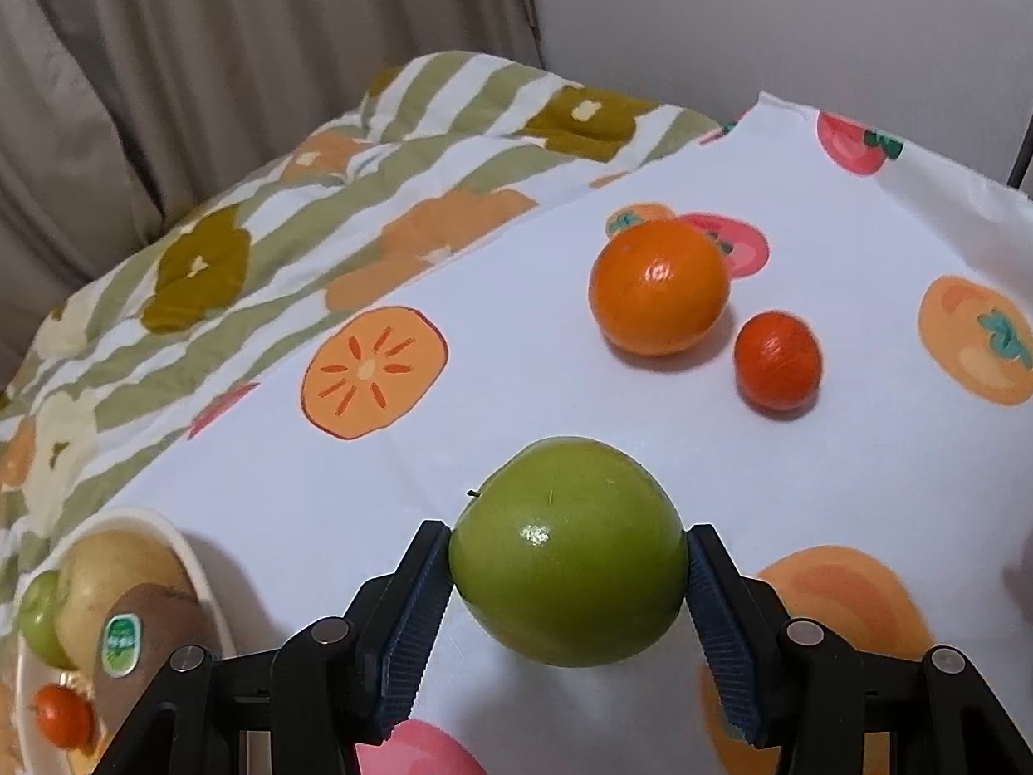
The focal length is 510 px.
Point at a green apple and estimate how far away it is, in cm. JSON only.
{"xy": [570, 551], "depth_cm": 9.4}
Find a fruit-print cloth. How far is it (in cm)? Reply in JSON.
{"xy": [491, 427], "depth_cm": 21.4}
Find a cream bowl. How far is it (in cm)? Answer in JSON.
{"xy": [200, 585], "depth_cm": 14.8}
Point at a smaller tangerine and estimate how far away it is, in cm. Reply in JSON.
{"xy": [777, 362], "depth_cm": 17.9}
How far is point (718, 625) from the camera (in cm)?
8.9
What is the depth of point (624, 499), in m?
0.102
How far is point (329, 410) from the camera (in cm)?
23.2
